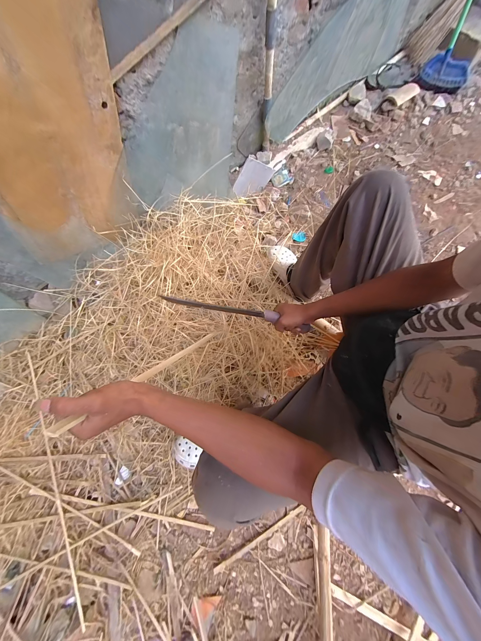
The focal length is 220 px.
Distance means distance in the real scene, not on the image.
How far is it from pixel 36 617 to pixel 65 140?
1.310 m

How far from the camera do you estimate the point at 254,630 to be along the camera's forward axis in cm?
59.0

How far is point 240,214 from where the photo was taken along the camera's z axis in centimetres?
90.4

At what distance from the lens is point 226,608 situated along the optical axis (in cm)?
61.5

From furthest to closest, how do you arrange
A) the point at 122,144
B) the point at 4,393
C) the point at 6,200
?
the point at 4,393, the point at 122,144, the point at 6,200

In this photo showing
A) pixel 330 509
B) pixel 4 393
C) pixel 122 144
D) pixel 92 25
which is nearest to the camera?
pixel 330 509

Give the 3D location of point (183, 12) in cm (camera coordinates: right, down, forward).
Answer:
(-14.4, -78.2, 54.7)

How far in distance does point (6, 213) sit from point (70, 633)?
1.145m

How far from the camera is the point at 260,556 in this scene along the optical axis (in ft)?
2.071

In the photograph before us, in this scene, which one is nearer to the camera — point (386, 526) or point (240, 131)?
point (386, 526)

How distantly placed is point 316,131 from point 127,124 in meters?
0.865

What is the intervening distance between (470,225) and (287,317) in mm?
1036

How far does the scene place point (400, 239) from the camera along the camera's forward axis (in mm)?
443

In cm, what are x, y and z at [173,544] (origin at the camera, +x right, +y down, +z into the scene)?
(-20.1, 67.4, 64.7)

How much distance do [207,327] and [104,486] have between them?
60.5 cm

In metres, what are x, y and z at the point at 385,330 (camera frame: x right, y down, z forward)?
(0.269, 0.018, 0.400)

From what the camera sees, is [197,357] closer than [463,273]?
No

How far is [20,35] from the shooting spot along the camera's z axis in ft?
1.456

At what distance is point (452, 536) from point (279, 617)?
76.7cm

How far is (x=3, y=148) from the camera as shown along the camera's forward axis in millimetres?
546

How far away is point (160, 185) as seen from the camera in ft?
2.768

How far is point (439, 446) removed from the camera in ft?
0.795

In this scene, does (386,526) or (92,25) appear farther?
(92,25)
